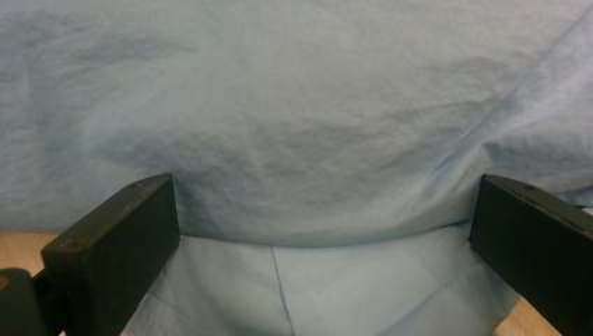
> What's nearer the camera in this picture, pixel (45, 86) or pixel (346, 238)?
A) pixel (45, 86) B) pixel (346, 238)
B
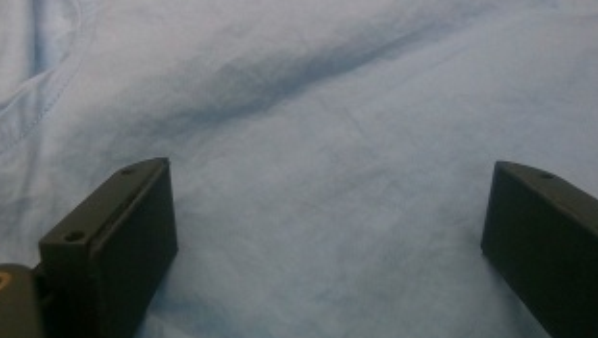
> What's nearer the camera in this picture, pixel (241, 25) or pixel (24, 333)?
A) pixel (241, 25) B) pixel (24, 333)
B
